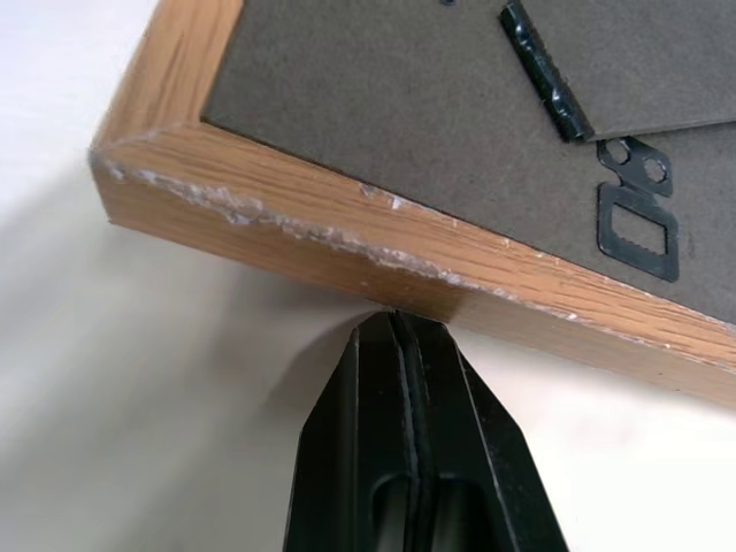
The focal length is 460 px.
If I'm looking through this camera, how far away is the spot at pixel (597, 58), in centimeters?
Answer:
approx. 10.4 cm
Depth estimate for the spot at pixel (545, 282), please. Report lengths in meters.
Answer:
approx. 0.076 m
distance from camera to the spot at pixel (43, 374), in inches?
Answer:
approx. 3.5 in
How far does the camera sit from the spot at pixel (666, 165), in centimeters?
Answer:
approx. 11.0 cm
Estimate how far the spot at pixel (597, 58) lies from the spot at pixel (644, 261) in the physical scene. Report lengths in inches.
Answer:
approx. 1.9 in
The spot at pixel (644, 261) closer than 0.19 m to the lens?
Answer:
yes
